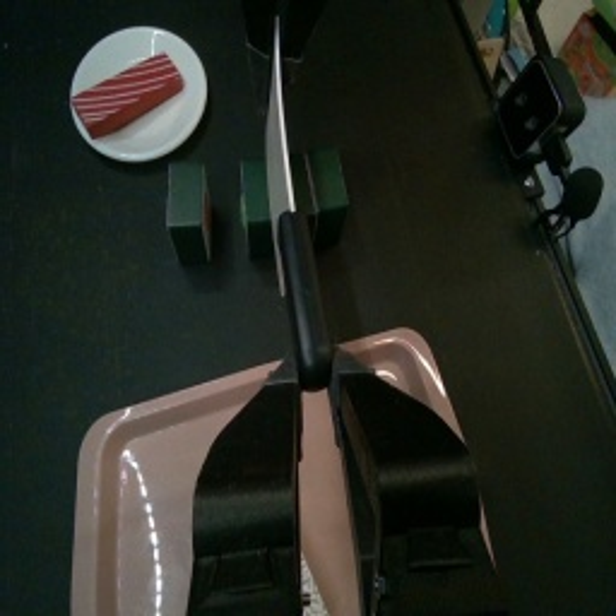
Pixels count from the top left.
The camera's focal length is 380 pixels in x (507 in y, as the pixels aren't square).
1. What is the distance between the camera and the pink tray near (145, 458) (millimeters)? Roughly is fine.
It's 216mm away.
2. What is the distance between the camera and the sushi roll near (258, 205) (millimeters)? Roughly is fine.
It's 227mm away.
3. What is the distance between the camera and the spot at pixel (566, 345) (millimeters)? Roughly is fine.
It's 264mm away.
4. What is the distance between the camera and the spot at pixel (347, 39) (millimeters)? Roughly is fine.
It's 320mm away.
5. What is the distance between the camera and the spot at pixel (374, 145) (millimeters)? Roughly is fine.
It's 293mm away.
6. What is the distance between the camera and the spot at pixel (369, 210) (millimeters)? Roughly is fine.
It's 277mm away.
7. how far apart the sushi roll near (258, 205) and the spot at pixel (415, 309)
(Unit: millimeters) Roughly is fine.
They're about 118mm apart.
